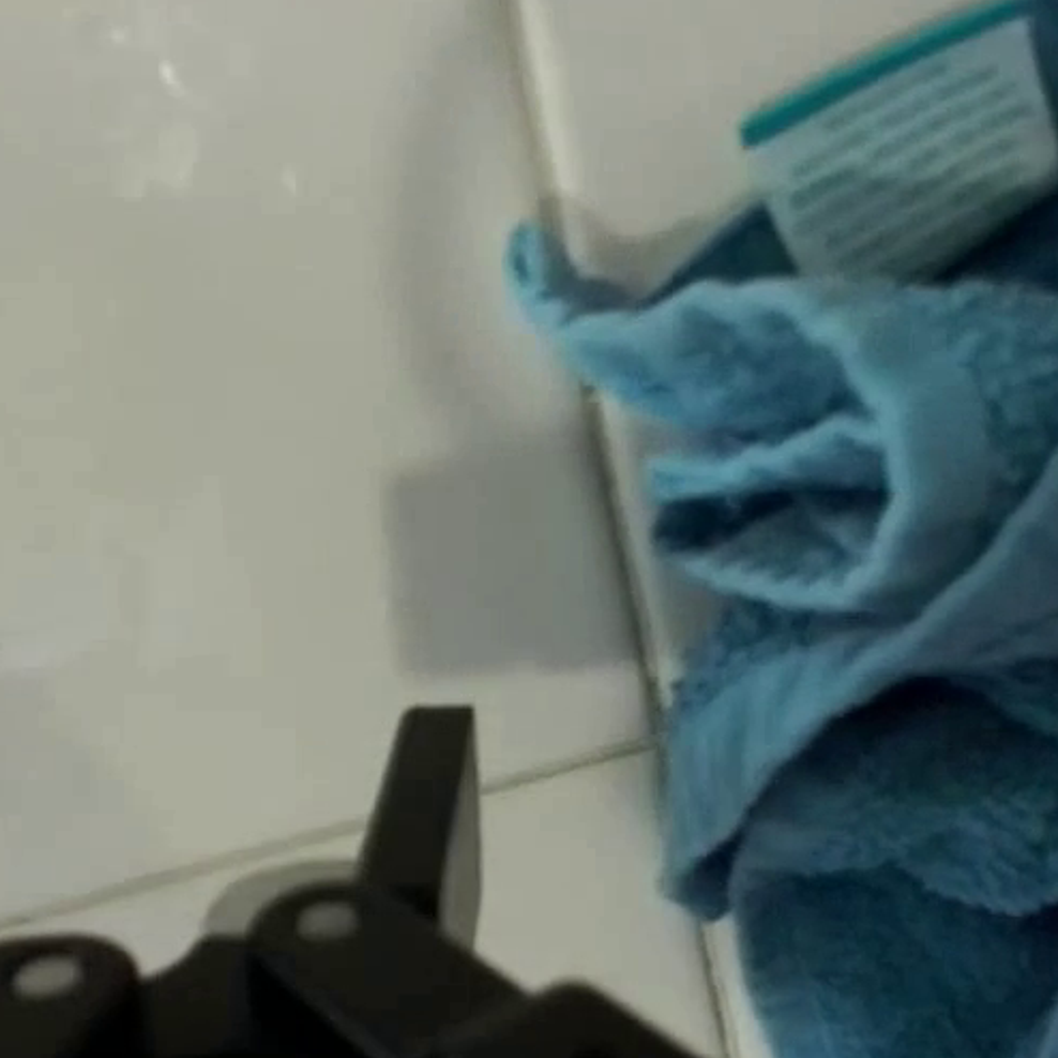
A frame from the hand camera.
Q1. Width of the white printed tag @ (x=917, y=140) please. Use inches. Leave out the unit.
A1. 1.3

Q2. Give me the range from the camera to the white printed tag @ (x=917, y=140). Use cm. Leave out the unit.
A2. 17.5

